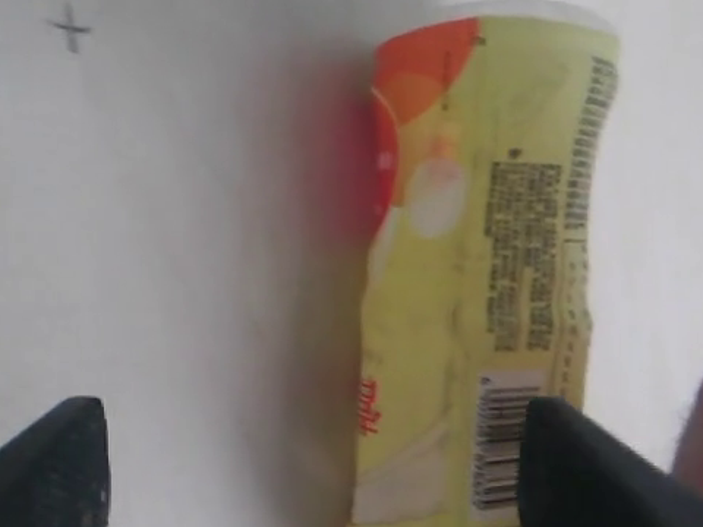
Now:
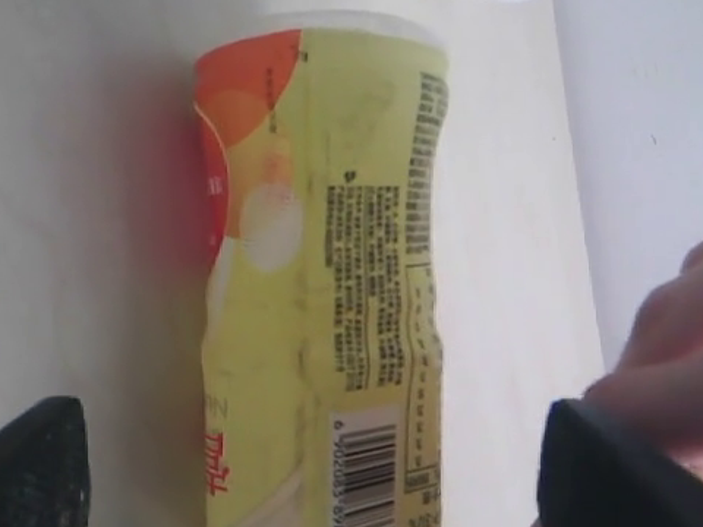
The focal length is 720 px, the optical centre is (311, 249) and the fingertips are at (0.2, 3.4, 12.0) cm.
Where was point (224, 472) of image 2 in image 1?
[375, 416]
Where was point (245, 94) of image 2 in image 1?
[421, 76]
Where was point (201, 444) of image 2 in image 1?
[356, 390]
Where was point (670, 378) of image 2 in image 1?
out of view
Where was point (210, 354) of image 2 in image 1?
[368, 311]
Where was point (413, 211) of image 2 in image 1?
[574, 189]
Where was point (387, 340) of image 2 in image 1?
[538, 308]
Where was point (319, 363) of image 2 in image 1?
[470, 323]
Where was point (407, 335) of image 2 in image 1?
[559, 306]
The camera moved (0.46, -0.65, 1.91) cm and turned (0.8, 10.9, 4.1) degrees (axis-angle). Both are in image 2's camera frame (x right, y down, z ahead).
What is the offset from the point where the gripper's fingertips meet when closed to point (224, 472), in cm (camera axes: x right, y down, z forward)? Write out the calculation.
Match in image 1: (375, 416)
Lens distortion: small
Corrected for the turn = (375, 416) rotated by (-0.8, -10.9, -4.1) degrees = (250, 426)
Disparity in y = 426 - 472 = -46 px
Pixels from centre = 426 - 249 = 177 px
Depth = (focal length · move down - pixels from centre · move ahead) / disparity = (720 · (-0.65) - 177 · 1.91) / (-46) = (-468 - 338.07) / (-46) = -806.07 / (-46) = 17.5 cm
Right of the camera = (x - centre x) · depth / focal length = (224 - 311) · 17.5 / 720 = -2.1 cm
Down from the camera = (y - centre y) · depth / focal length = (472 - 249) · 17.5 / 720 = 5.4 cm
Offset = (right, down, depth) - fingertips = (-2.1, 5.4, 17.5) - (0.2, 3.4, 12.0) = (-2.3, 2.0, 5.5) cm
Is that point where the fingertips would close? no
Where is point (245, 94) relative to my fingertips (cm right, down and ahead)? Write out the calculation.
Match in image 1: (421, 76)
Lens distortion: small
Corrected for the turn = (421, 76) rotated by (-0.8, -10.9, -4.1) degrees = (271, 86)
Disparity in x = 271 - 245 = 26 px
Pixels from centre = 271 - 311 = -40 px
Depth = (focal length · move right - pixels from centre · move ahead) / disparity = (720 · 0.46 - (-40) · 1.91) / 26 = (331.2 - (-76.4)) / 26 = 407.6 / 26 = 15.7 cm
Right of the camera = (x - centre x) · depth / focal length = (245 - 311) · 15.7 / 720 = -1.4 cm
Down from the camera = (y - centre y) · depth / focal length = (94 - 249) · 15.7 / 720 = -3.4 cm
Offset = (right, down, depth) - fingertips = (-1.4, -3.4, 15.7) - (0.2, 3.4, 12.0) = (-1.6, -6.8, 3.7) cm
Is that point where the fingertips would close? no
